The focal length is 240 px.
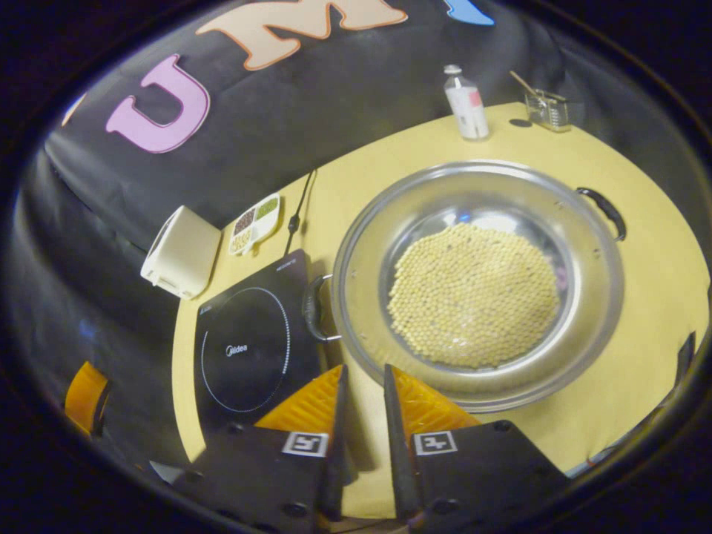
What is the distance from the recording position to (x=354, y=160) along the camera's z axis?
0.501 m

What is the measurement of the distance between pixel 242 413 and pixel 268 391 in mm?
62

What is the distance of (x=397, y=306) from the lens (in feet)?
0.874

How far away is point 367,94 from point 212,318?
0.586m

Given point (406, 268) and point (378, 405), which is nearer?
point (378, 405)

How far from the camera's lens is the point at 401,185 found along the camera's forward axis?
267 mm

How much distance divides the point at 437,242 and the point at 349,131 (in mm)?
394

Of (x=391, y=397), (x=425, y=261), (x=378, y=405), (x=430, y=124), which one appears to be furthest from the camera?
(x=430, y=124)

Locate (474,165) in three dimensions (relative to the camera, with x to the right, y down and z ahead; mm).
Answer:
(136, -135, 229)

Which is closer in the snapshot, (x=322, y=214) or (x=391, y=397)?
(x=391, y=397)

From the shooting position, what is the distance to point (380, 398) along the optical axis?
0.214 meters

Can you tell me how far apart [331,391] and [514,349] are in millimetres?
179

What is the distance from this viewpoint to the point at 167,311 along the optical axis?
0.662 m

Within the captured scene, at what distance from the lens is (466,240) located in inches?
10.64

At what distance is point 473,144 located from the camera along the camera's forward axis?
0.362 metres

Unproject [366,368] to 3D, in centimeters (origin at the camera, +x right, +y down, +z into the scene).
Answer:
(0.8, 9.3, 17.6)

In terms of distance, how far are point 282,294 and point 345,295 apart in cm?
10.3

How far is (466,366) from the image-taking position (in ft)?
0.624

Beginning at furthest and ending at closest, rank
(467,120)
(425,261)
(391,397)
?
1. (467,120)
2. (425,261)
3. (391,397)

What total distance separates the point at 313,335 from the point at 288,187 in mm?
481

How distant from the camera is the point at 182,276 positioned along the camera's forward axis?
457mm

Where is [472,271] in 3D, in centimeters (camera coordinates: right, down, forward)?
(13.1, 0.6, 24.5)

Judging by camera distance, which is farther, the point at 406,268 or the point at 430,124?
the point at 430,124
